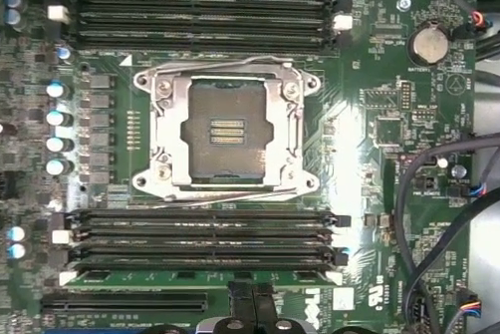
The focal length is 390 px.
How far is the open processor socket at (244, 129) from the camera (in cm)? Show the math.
Real size ≈ 8.3 cm
Edge pixels: (151, 129), (302, 129)
Size in pixels = 302 - 151 = 151 px
Distance from the camera = focal length × real size / size in pixels = 390 × 8.3 / 151 = 21.4 cm
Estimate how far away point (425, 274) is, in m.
0.229
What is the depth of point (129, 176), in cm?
22.0
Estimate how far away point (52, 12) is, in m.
0.197
